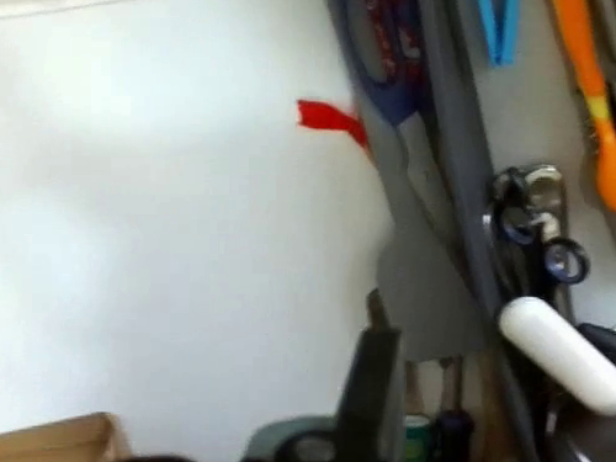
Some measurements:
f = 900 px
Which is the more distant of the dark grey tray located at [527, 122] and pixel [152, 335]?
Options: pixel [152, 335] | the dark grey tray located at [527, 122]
pixel [152, 335]
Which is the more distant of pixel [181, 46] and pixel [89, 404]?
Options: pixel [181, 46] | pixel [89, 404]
pixel [89, 404]
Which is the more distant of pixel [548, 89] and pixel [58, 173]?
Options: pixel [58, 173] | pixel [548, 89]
pixel [58, 173]
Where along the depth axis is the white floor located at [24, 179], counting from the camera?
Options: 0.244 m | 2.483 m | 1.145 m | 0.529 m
0.529 m
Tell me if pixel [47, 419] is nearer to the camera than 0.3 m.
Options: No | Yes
No
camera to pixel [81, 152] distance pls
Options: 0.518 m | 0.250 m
0.518 m
